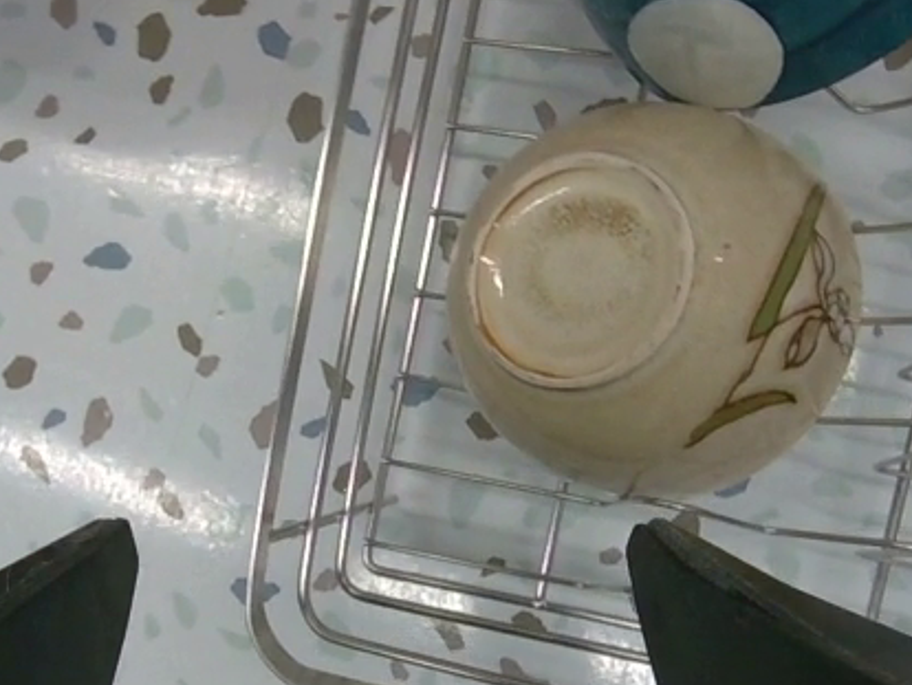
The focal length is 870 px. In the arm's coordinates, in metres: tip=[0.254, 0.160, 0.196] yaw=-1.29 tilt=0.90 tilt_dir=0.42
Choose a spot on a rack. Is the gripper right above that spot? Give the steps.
Rack: at (439, 582)
Going straight down, the gripper lands at: (462, 489)
Error right in the picture ≈ -0.009 m
Error up in the picture ≈ -0.036 m
Picture right, in the arm's axes = (cos(yaw), sin(yaw)) = (cos(-1.29), sin(-1.29)) = (0.277, -0.961)
Picture up, in the arm's axes = (-sin(yaw), cos(yaw)) = (0.961, 0.277)
Move = error right × picture right + error up × picture up = -0.009 × (0.277, -0.961) + (-0.036) × (0.961, 0.277) = (-0.037, -0.001) m
Goal = tip + move = (0.254, 0.160) + (-0.037, -0.001) = (0.217, 0.159) m
Length of the move = √((-0.037)² + (-0.001)²) = 0.037 m
Lined up (within 0.02 m)? 0.037 ≥ 0.02, so no
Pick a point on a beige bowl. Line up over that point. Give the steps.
Beige bowl: at (655, 296)
Going straight down, the gripper lands at: (462, 489)
Error right in the picture ≈ 0.054 m
Error up in the picture ≈ 0.051 m
Picture right, in the arm's axes = (cos(yaw), sin(yaw)) = (cos(-1.29), sin(-1.29)) = (0.277, -0.961)
Picture up, in the arm's axes = (-sin(yaw), cos(yaw)) = (0.961, 0.277)
Move = error right × picture right + error up × picture up = 0.054 × (0.277, -0.961) + 0.051 × (0.961, 0.277) = (0.064, -0.038) m
Goal = tip + move = (0.254, 0.160) + (0.064, -0.038) = (0.318, 0.122) m
Length of the move = √(0.064² + (-0.038)²) = 0.074 m
Already lined up (within 0.02 m)? 0.074 ≥ 0.02, so no
